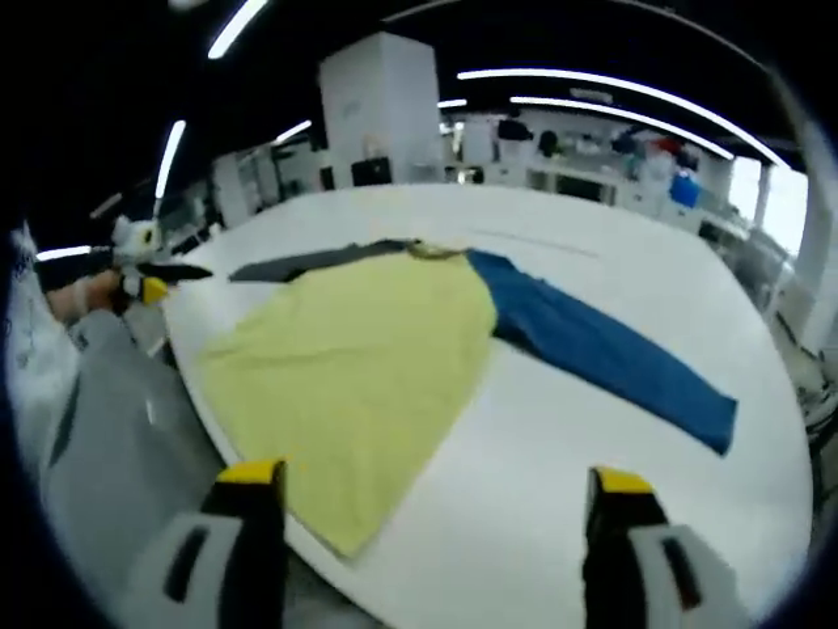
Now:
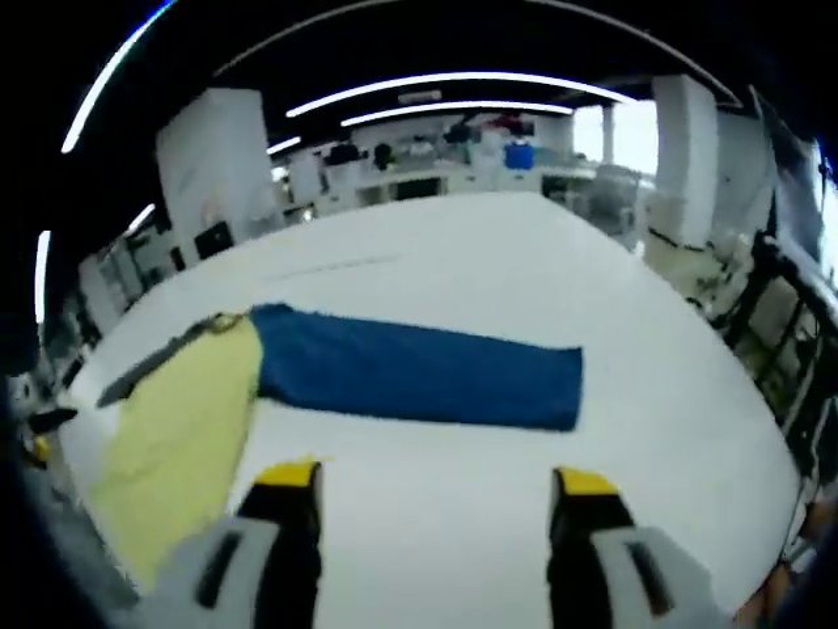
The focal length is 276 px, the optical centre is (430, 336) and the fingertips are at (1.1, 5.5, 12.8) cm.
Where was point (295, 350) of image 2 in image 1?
[533, 307]
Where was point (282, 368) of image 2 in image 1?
[524, 319]
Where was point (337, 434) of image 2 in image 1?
[574, 399]
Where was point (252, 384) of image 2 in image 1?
[488, 322]
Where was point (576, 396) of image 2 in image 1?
[728, 433]
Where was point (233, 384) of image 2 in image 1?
[460, 314]
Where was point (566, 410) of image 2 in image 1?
[722, 440]
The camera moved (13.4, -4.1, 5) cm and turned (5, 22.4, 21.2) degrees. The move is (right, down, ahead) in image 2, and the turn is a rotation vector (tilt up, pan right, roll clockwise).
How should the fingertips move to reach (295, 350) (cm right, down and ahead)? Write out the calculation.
In image 1: (533, 307)
Lens distortion: too large to triangulate
Estimated depth ~ 28.6 cm
Right of the camera ~ -15.4 cm
Down from the camera ~ 1.6 cm
From the fingertips = (right, down, depth) - fingertips = (-15.4, 1.6, 28.6) - (1.1, 5.5, 12.8) = (-16.5, -3.9, 15.8) cm
Is that point where the fingertips would close? no
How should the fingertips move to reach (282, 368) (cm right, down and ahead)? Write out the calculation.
In image 1: (524, 319)
Lens distortion: too large to triangulate
Estimated depth ~ 26.0 cm
Right of the camera ~ -15.7 cm
Down from the camera ~ 3.4 cm
From the fingertips = (right, down, depth) - fingertips = (-15.7, 3.4, 26.0) - (1.1, 5.5, 12.8) = (-16.8, -2.1, 13.2) cm
Is that point where the fingertips would close? no
